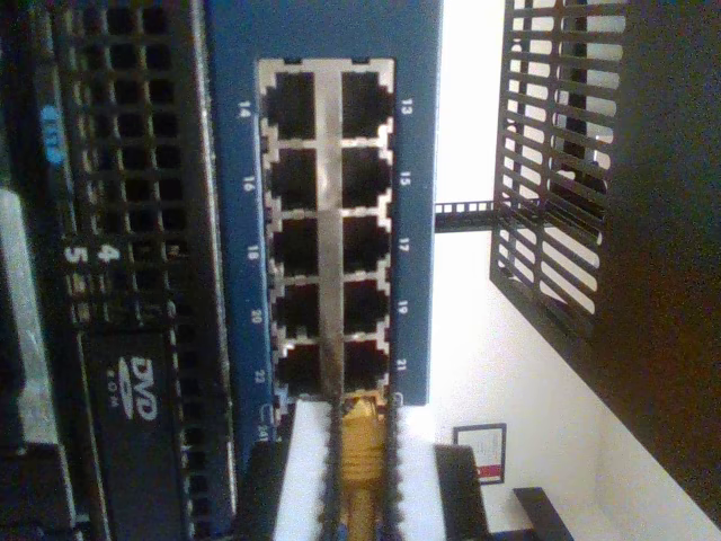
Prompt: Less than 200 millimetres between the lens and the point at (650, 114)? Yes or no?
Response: no

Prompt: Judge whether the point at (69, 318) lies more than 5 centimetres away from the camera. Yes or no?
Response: yes

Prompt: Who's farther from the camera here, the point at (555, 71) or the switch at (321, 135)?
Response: I'd go with the point at (555, 71).

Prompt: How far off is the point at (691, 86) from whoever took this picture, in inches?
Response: It's 11.9 inches away.

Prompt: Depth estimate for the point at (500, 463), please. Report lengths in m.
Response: 3.030 metres, roughly.

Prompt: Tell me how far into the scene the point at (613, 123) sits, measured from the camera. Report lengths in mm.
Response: It's 368 millimetres away.

